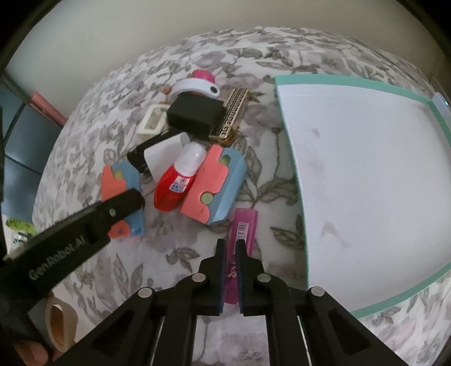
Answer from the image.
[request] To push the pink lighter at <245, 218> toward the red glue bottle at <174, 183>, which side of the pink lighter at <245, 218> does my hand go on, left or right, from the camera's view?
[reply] Right
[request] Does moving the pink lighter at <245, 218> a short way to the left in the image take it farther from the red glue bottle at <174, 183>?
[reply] No
